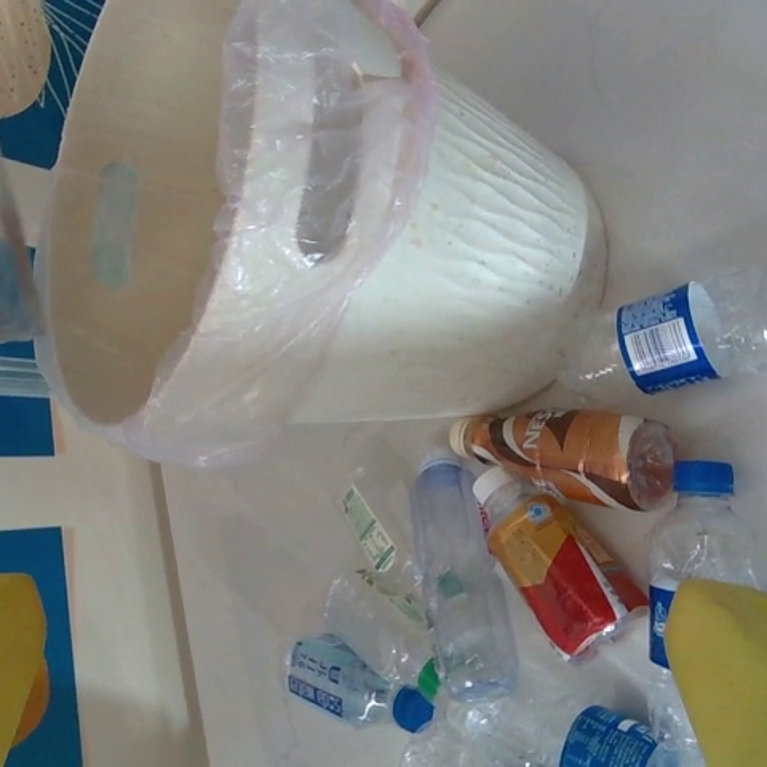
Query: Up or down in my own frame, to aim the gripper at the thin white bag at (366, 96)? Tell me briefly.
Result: The gripper should go up.
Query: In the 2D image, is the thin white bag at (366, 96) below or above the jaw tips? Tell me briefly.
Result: In the 2D image, the thin white bag at (366, 96) is above the jaw tips.
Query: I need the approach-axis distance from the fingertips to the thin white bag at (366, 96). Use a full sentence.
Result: Measured along the approach axis, the fingertips are short of the thin white bag at (366, 96) by 210 millimetres.
